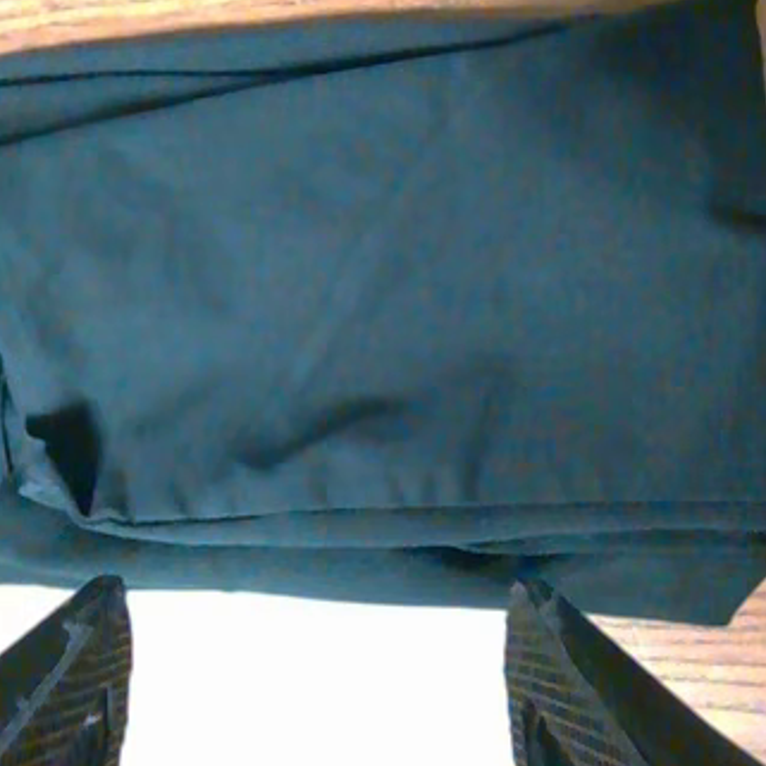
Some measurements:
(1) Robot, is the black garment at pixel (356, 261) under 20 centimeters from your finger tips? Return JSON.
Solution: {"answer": true}
